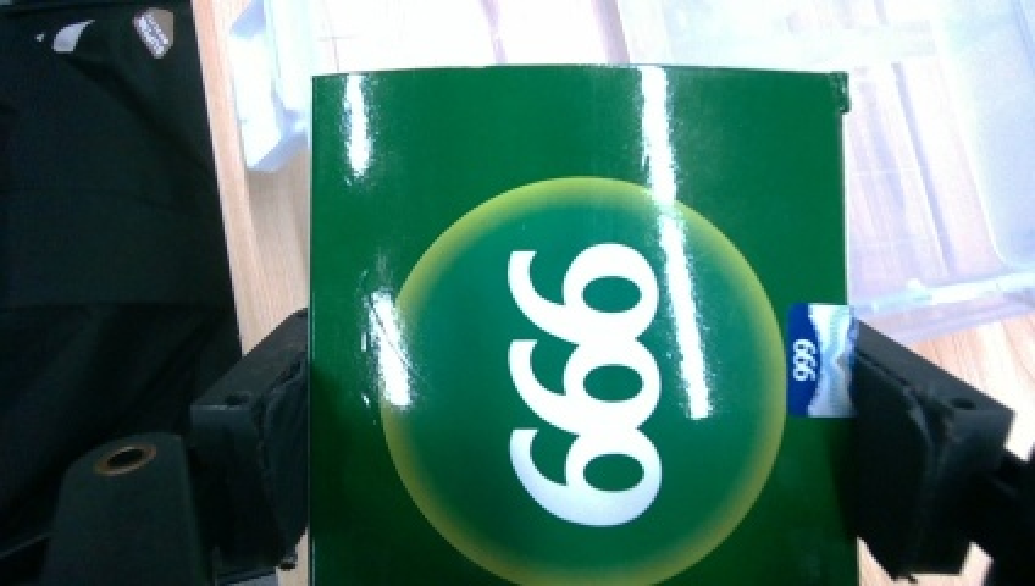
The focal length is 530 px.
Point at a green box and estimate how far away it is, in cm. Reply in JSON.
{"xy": [579, 216], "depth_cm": 7.1}
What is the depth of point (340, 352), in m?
0.071
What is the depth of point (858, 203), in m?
0.346
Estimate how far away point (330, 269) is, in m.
0.071
